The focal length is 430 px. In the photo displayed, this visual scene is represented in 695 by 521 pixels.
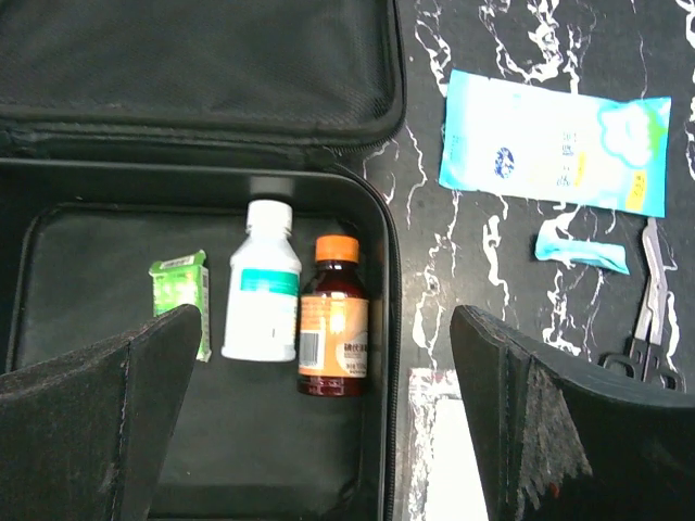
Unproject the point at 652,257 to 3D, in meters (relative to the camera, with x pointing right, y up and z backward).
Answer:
(0.235, 0.005, -0.326)

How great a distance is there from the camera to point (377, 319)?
0.795 ft

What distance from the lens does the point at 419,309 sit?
314 millimetres

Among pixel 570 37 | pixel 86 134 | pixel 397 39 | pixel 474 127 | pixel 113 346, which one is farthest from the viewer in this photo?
pixel 570 37

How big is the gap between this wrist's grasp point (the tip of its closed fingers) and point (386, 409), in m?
0.098

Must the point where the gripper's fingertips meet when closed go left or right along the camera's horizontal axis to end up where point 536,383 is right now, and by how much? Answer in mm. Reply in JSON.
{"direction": "right", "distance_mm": 45}

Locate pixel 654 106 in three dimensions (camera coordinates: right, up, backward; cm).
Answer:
(24.1, 12.4, -33.3)

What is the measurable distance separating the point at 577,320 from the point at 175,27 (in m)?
0.342

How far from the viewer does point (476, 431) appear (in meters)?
0.122

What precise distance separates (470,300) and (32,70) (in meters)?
0.306

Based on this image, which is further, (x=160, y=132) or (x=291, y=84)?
(x=291, y=84)

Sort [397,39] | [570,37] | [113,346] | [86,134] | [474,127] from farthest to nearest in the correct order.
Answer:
[570,37] > [474,127] > [397,39] > [86,134] > [113,346]

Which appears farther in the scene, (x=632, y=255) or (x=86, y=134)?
(x=632, y=255)

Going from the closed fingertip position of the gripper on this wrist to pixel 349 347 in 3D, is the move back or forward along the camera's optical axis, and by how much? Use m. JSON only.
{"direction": "forward", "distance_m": 0.107}

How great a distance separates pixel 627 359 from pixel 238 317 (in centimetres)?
28.2

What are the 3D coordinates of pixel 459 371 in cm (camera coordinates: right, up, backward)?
(3.6, -3.5, -13.9)

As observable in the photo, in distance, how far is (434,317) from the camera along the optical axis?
31.4 cm

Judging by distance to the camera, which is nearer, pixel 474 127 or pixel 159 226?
pixel 159 226

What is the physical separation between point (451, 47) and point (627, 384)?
1.100 feet

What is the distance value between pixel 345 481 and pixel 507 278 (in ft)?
0.608

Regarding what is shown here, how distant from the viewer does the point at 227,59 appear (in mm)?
251

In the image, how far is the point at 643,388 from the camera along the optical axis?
7.3cm

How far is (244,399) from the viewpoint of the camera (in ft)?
0.947

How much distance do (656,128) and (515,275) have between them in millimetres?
164

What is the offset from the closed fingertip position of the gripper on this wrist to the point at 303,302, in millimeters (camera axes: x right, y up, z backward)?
(-20, -7, -118)

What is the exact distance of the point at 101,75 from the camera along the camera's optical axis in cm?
23.1

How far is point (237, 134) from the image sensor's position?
0.224 metres
